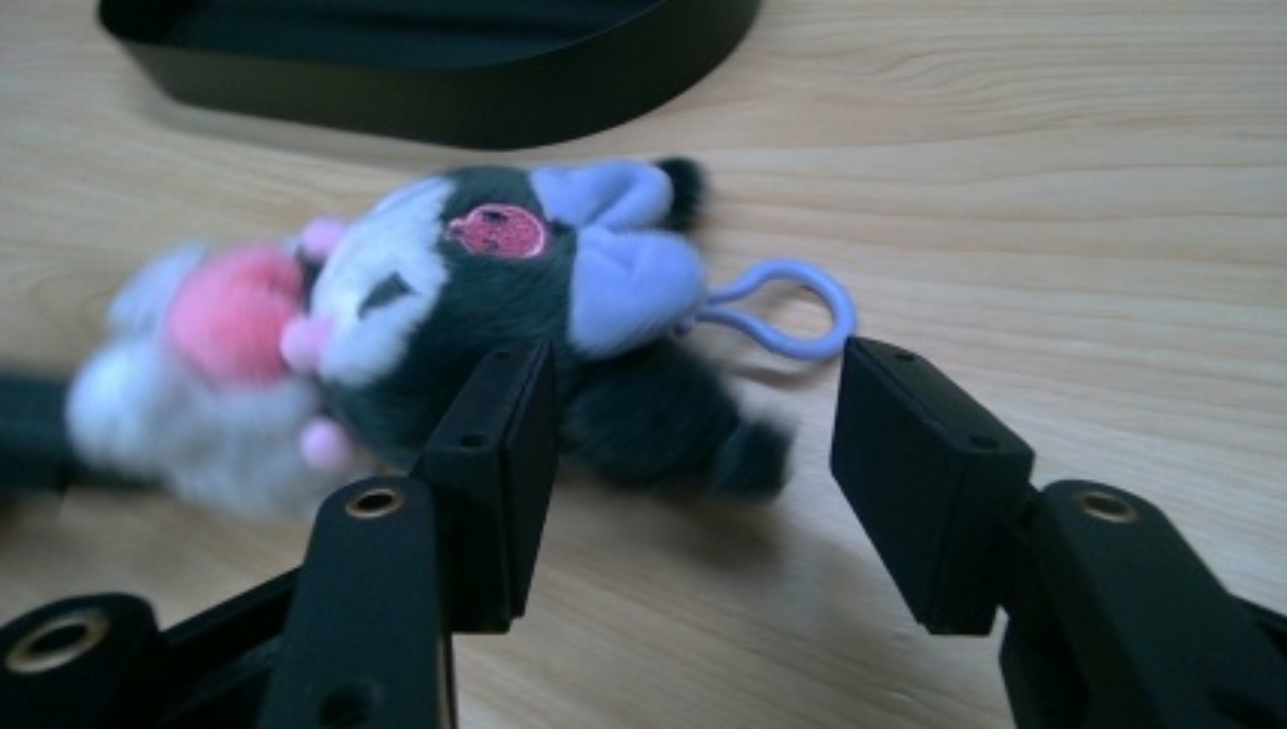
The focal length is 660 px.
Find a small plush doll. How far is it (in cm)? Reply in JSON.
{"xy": [195, 414], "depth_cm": 10.7}
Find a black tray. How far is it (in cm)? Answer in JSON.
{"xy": [490, 74], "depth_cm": 18.7}
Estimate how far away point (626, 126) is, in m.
0.205
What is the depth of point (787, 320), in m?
0.153
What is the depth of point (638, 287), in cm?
10.5
